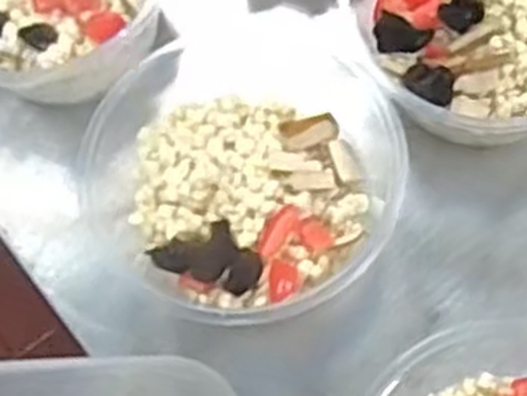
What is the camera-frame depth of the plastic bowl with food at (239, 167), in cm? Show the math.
Edge pixels: (79, 171), (408, 171)
Actual size parallel to the image plane: about 18.4 cm
Apparent size = 408 - 79 = 329 px
Focal length: about 930 px
Distance from the camera = focal length * actual size / apparent size = 930 * 18.4 / 329 = 52.0 cm
